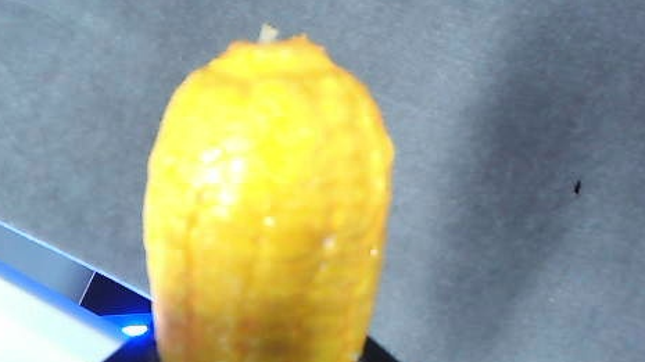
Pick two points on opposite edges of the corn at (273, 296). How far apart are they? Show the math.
Real size ≈ 3.8 cm
Endpoints: (150, 284), (372, 306)
Apparent size = √((372 - 150)² + (306 - 284)²) = 223 px
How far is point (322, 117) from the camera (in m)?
0.09
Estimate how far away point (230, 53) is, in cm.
10.4
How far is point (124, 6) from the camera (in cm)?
32.2
